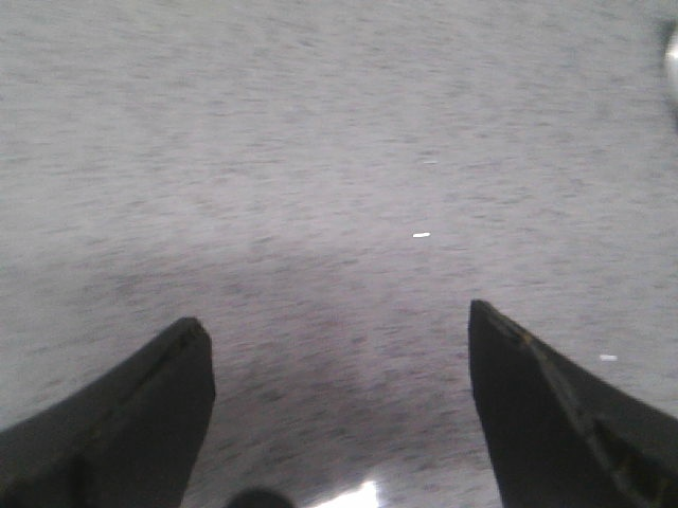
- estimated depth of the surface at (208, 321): 0.21 m
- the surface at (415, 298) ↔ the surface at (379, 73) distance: 0.12 m
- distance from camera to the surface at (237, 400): 0.20 m
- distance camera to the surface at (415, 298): 0.23 m
